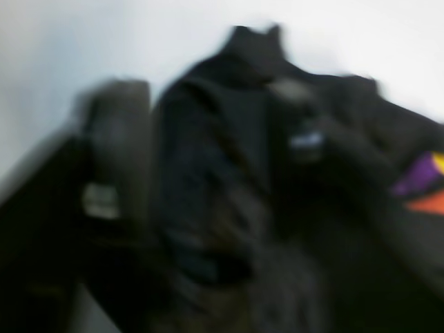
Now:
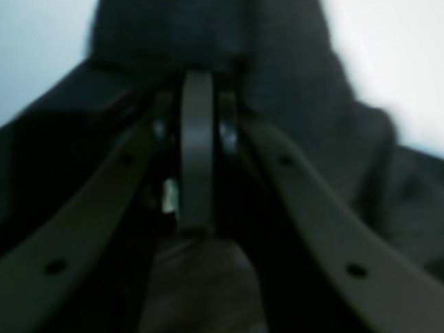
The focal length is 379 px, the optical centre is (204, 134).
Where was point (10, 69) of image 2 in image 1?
[143, 36]
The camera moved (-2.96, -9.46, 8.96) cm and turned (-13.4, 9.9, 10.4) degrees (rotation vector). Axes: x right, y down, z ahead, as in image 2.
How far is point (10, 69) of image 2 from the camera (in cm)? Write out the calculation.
Match in image 1: (143, 36)
Lens distortion: small
Corrected for the turn = (143, 36) rotated by (13.4, -9.9, -10.4) degrees = (35, -53)
Parallax in y = -53 - 69 = -122 px
Pixels from centre = -53 - 134 = -187 px
Depth = (focal length · move down - pixels from centre · move ahead) / parallax = (379 · (-9.46) - (-187) · 8.96) / (-122) = (-3585.34 - (-1675.52)) / (-122) = -1909.82 / (-122) = 15.7 cm
